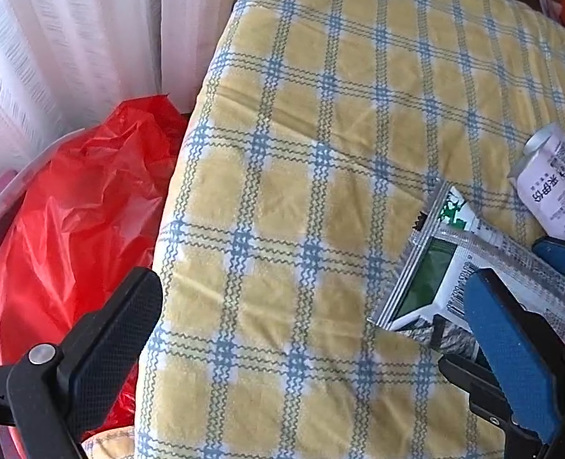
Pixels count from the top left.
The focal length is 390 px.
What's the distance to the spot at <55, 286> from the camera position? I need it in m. roughly 0.241 metres
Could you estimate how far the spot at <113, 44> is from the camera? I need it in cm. roughly 24.9 centimetres
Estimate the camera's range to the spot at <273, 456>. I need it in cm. roughly 14.3 centimetres
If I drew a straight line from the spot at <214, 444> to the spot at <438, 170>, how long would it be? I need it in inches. roughly 6.5 inches
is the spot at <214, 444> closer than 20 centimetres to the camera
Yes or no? yes
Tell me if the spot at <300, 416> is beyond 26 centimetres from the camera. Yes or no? no
